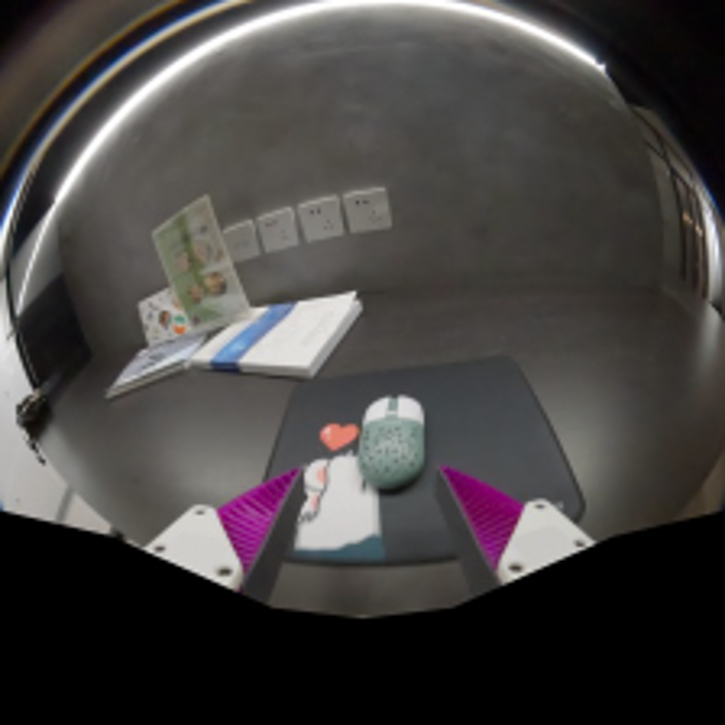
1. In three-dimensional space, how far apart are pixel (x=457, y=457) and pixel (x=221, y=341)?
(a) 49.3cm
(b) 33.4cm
a
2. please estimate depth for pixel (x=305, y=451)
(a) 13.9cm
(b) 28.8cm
b
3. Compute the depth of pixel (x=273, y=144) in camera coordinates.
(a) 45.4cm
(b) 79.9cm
a
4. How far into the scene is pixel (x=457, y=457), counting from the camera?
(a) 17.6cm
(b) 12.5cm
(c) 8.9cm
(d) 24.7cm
d
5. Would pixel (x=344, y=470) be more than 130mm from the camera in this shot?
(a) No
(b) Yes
b
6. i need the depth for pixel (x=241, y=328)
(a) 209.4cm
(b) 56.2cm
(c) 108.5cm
b
